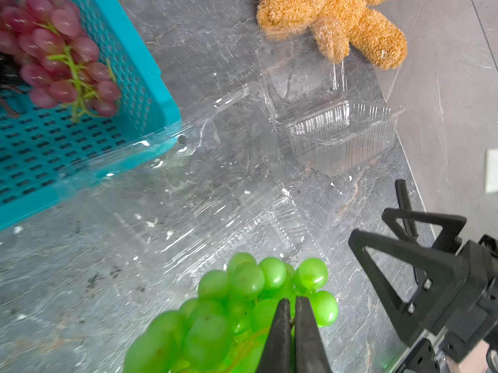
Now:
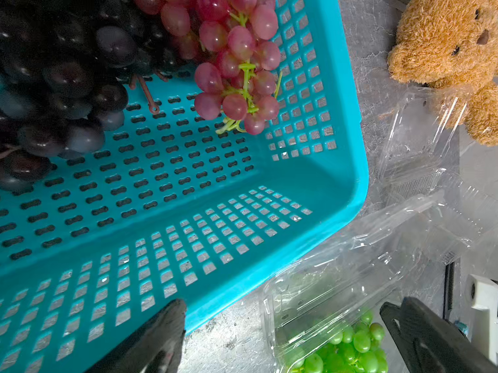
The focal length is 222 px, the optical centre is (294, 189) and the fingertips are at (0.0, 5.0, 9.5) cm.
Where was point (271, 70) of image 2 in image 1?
[97, 60]
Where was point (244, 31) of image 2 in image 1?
[41, 31]
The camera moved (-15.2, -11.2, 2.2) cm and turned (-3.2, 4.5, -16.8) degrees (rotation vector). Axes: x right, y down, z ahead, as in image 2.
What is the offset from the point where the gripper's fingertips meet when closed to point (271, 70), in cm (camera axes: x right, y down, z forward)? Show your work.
Match in image 1: (97, 60)
Lens distortion: small
With the camera's turn undone = (97, 60) rotated by (3.2, -4.5, 16.8) degrees = (109, -28)
Disparity in x = 109 - 271 = -162 px
Pixels from centre = 109 - 294 = -185 px
Depth = (focal length × move right - pixels from centre × move ahead) / disparity = (222 × (-15.2) - (-185) × 2.2) / (-162) = (-3374.4 - (-407)) / (-162) = -2967.4 / (-162) = 18.3 cm
Right of the camera ≈ -1.8 cm
Down from the camera ≈ -9.2 cm
Offset = (right, down, depth) - fingertips = (-1.8, -9.2, 18.3) - (0.0, 5.0, 9.5) = (-1.8, -14.2, 8.8) cm
Between the fingers? no
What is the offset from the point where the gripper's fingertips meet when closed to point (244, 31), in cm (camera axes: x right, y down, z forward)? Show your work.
Match in image 1: (41, 31)
Lens distortion: small
With the camera's turn undone = (41, 31) rotated by (3.2, -4.5, 16.8) degrees = (51, -86)
Disparity in x = 51 - 244 = -193 px
Pixels from centre = 51 - 294 = -243 px
Depth = (focal length × move right - pixels from centre × move ahead) / disparity = (222 × (-15.2) - (-243) × 2.2) / (-193) = (-3374.4 - (-534.6)) / (-193) = -2839.8 / (-193) = 14.7 cm
Right of the camera ≈ -3.3 cm
Down from the camera ≈ -9.8 cm
Offset = (right, down, depth) - fingertips = (-3.3, -9.8, 14.7) - (0.0, 5.0, 9.5) = (-3.3, -14.8, 5.2) cm
Between the fingers? no
